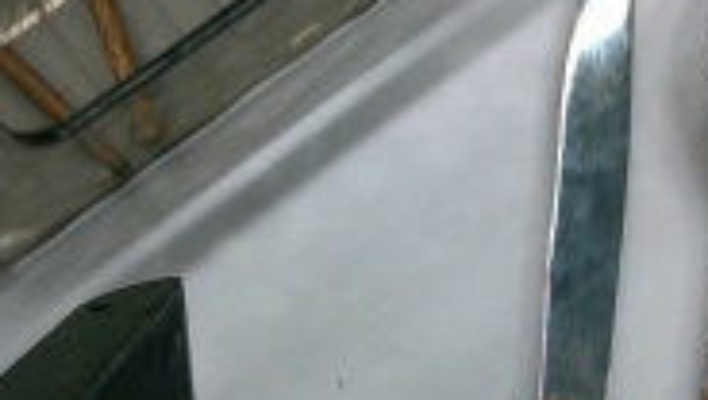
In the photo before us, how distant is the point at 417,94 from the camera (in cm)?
18.2

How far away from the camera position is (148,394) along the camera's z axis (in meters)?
0.084

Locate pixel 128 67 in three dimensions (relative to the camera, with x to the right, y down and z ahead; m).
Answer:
(-0.046, -0.027, 0.182)

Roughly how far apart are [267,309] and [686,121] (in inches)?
3.85

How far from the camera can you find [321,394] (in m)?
0.163

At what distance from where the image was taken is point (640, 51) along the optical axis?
0.183 meters

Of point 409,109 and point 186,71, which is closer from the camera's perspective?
point 186,71

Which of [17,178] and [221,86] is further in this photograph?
[221,86]

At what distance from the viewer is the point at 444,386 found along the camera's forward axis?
0.162m

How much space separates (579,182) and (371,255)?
45 millimetres

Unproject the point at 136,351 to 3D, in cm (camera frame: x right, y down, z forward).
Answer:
(-2.1, 1.5, 8.2)

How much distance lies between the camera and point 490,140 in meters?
0.178

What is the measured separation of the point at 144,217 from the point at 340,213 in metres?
0.040

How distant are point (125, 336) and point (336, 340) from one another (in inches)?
3.42

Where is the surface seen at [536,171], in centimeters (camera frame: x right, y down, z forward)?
(3.9, -0.6, 17.5)

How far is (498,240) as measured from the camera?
0.171 m

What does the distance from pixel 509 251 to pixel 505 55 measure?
44 mm

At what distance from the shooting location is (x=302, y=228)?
0.174 meters

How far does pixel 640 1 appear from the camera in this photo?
0.186 metres

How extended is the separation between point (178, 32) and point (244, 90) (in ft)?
0.069
